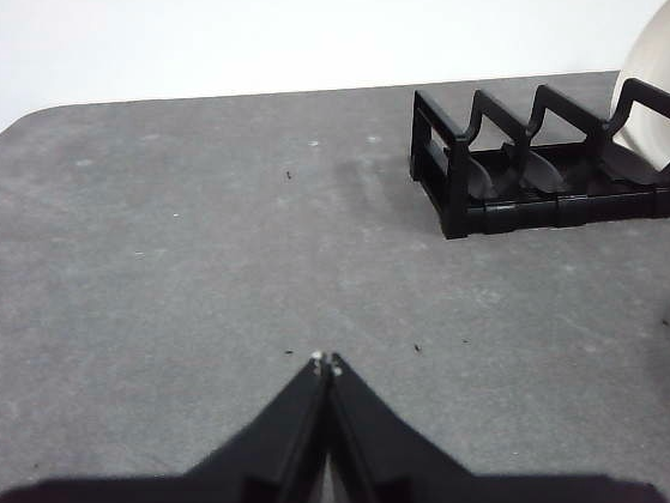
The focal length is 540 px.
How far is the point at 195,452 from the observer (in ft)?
0.840

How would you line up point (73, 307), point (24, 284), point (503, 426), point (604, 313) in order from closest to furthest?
point (503, 426), point (604, 313), point (73, 307), point (24, 284)

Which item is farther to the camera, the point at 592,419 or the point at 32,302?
the point at 32,302

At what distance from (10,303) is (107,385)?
0.395 ft

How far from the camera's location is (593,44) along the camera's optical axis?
2.543 ft

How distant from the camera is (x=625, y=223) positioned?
1.375ft

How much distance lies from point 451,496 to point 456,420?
0.738 ft

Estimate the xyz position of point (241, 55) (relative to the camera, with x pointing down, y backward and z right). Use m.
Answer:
(-0.263, -0.735, -0.125)

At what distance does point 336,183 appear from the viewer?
0.505 m

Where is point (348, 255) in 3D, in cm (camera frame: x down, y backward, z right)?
(0.3, -39.8, 1.0)

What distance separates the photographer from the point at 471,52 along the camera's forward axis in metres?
0.767

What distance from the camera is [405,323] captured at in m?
0.330

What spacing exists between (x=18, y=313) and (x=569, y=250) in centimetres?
37.6

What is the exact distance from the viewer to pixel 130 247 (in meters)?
0.418

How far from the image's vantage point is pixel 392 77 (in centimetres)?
77.4

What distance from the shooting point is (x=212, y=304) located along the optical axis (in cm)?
35.3

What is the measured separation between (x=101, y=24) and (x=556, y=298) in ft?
2.107

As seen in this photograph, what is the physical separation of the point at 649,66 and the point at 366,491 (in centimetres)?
53.9

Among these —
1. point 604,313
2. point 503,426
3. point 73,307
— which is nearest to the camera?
point 503,426

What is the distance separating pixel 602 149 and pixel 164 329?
1.273 feet

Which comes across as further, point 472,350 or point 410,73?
point 410,73

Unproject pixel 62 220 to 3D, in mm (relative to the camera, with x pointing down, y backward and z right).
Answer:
(-26, -458, -229)

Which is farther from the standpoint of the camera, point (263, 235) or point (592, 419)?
point (263, 235)
